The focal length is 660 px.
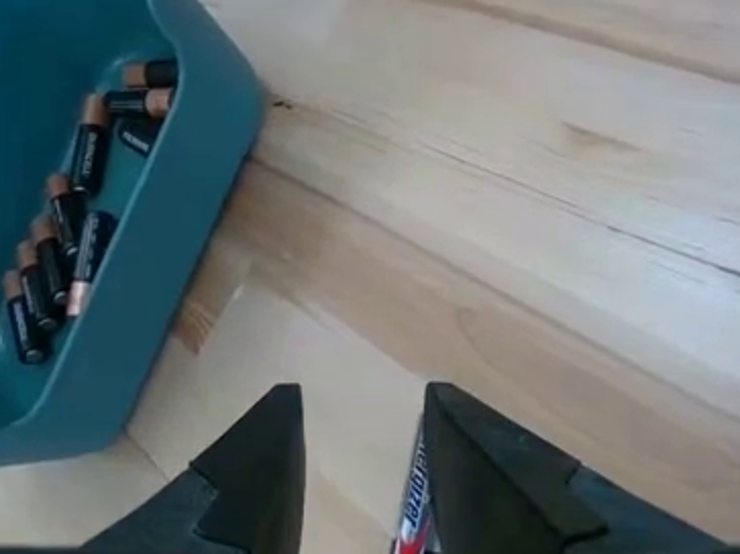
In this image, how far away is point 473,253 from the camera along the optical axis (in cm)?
20.6

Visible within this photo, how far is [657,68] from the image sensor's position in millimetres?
195

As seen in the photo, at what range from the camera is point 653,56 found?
7.75 inches

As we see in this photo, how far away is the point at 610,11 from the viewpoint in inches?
8.15

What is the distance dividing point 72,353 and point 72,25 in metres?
0.17

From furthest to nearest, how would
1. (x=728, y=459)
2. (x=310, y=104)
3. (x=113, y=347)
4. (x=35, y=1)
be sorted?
1. (x=35, y=1)
2. (x=310, y=104)
3. (x=113, y=347)
4. (x=728, y=459)

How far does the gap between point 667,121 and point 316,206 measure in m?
0.11

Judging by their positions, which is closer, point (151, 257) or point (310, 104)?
point (151, 257)

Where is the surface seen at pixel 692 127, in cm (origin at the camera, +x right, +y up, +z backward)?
(8.4, 3.9, -18.6)

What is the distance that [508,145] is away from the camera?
0.692ft

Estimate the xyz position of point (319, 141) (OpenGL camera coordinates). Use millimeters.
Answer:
(-20, 50, -250)

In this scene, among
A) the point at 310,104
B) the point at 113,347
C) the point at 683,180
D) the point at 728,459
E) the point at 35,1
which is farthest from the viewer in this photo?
the point at 35,1

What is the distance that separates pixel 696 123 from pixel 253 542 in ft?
0.56

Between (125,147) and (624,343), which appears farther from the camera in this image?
(125,147)

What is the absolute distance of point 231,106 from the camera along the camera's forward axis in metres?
0.24

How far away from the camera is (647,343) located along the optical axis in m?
0.18

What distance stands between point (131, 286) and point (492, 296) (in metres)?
0.12

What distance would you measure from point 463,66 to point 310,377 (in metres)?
0.12

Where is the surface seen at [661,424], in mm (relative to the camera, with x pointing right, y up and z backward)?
(70, -36, -169)

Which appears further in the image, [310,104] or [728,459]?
[310,104]

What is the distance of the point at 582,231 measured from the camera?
0.19 m

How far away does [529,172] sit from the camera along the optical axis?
0.672ft

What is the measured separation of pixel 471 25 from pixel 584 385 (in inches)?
4.93
